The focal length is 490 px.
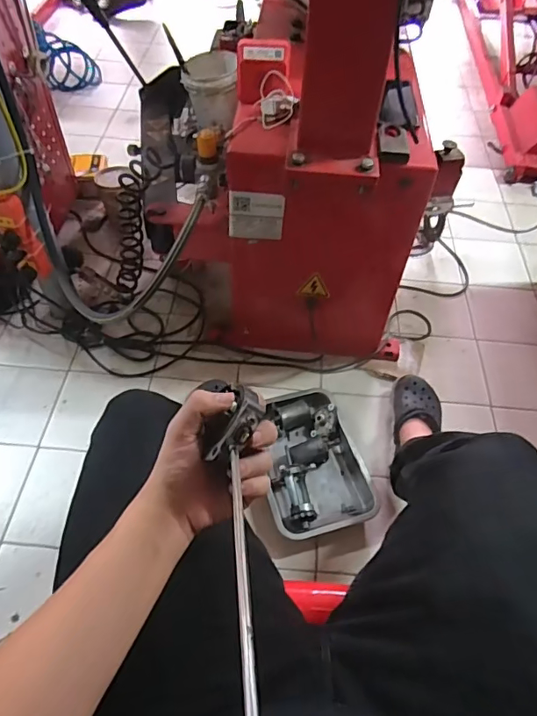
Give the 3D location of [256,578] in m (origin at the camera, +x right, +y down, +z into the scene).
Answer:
(-0.011, 0.210, 0.466)

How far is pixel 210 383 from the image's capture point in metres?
1.101

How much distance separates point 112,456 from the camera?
1.728 feet

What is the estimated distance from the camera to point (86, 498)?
48.8cm

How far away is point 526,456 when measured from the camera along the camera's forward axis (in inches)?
21.44

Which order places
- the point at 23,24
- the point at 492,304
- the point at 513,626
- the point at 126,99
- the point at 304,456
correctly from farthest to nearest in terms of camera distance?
the point at 126,99 → the point at 492,304 → the point at 23,24 → the point at 304,456 → the point at 513,626

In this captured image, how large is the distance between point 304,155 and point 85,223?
0.968 meters

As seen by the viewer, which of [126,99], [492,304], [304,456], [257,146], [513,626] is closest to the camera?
[513,626]

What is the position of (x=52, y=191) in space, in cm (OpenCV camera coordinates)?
(-65.3, -50.2, 147.9)

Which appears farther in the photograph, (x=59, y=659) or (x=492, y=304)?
(x=492, y=304)

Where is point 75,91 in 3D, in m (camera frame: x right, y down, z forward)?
(-0.826, -1.137, 2.092)

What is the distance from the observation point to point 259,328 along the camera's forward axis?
1.219m

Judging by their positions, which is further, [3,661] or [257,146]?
[257,146]

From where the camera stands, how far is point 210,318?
1.297 meters

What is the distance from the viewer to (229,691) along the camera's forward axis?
35.7 centimetres

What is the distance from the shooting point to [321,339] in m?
1.236

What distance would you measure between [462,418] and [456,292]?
1.445 feet

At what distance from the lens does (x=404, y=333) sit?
131.3 cm

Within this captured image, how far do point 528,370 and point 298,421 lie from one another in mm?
625

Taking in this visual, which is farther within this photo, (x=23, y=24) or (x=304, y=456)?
(x=23, y=24)

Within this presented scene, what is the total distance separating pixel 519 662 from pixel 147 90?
1.376 metres

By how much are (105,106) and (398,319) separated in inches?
67.06

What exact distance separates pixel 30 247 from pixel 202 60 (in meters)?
0.550
